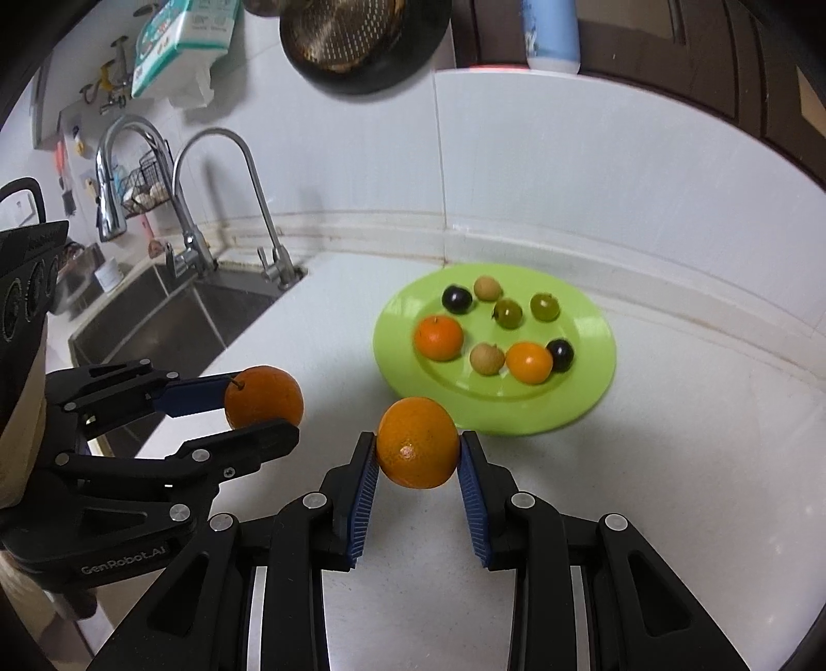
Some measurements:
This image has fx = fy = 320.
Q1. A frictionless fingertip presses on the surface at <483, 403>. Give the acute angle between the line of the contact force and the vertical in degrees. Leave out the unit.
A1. 20

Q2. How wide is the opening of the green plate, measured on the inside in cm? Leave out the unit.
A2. 19.8

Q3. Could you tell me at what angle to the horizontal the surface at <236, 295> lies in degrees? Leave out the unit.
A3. 1

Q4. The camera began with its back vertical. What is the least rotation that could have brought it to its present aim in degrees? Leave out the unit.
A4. 41

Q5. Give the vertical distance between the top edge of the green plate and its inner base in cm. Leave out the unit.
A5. 1.6

